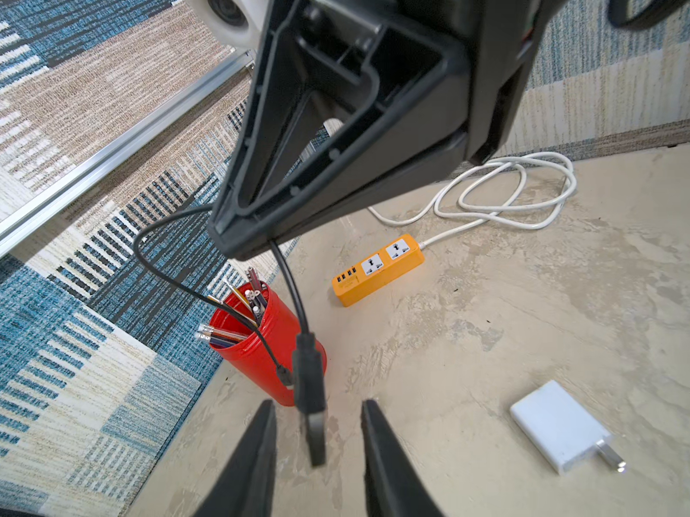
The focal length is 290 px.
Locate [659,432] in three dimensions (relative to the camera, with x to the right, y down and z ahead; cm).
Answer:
(25.6, 13.3, 26.4)

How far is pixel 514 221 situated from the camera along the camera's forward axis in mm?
469

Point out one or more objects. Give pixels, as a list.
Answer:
- dangling USB plug [308,372]

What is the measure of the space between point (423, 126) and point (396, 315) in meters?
0.398

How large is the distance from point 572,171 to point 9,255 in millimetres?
825

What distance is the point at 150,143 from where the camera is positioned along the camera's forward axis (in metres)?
0.492

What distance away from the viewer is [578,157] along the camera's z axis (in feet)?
1.662

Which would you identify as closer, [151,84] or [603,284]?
[603,284]

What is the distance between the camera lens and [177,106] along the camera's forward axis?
0.497 m

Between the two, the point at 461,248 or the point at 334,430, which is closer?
the point at 334,430

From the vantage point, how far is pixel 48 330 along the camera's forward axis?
0.390m

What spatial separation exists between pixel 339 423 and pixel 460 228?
0.339m

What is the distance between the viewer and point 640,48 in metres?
0.424

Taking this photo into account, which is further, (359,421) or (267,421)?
(359,421)

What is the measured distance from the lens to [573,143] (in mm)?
534

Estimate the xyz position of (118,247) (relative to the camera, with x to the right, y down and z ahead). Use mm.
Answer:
(-384, -17, 460)

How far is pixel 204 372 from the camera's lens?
57.2 centimetres

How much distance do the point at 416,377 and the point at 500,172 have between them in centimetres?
39.5
